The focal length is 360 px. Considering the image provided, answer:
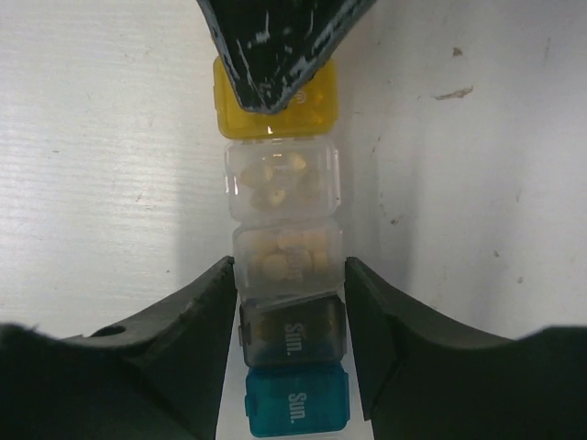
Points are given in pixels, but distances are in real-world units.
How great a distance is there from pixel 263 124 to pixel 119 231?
0.258ft

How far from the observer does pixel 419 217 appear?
0.151m

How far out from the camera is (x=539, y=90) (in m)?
0.144

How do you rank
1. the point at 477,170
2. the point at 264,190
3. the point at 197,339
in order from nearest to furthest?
1. the point at 197,339
2. the point at 264,190
3. the point at 477,170

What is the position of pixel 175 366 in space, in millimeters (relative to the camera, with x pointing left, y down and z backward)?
(24, 28, -70)

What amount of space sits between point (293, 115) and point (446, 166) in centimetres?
7.1

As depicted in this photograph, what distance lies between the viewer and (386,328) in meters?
0.082

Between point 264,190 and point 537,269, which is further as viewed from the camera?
point 537,269

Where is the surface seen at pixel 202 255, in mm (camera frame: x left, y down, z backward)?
(39, 14, -152)

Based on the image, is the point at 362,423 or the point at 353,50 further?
the point at 362,423

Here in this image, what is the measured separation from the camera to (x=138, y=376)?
0.176ft

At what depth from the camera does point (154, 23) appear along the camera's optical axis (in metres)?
0.138

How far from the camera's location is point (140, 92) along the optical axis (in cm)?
14.2

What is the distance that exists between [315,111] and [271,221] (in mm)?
42

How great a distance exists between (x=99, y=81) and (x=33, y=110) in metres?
0.030

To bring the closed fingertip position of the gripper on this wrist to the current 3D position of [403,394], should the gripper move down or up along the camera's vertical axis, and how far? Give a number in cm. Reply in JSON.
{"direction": "down", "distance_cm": 1.7}

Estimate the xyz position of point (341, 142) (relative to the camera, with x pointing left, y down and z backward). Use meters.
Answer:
(-0.019, -0.033, -0.146)

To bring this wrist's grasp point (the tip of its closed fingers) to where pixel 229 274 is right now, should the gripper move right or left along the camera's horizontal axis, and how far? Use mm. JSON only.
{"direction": "left", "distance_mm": 22}

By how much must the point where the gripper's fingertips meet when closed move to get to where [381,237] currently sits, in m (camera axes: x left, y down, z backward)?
(-0.038, -0.011, -0.002)

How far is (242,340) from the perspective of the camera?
137mm

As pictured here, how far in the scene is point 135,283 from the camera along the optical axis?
15.3 cm

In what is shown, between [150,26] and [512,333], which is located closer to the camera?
[150,26]

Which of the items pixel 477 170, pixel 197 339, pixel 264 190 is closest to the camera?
pixel 197 339

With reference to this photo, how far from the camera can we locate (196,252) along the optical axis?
15.1cm

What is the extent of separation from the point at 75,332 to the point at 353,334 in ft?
0.398

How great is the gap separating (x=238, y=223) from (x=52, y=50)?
0.099m

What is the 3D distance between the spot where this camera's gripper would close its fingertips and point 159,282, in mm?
58
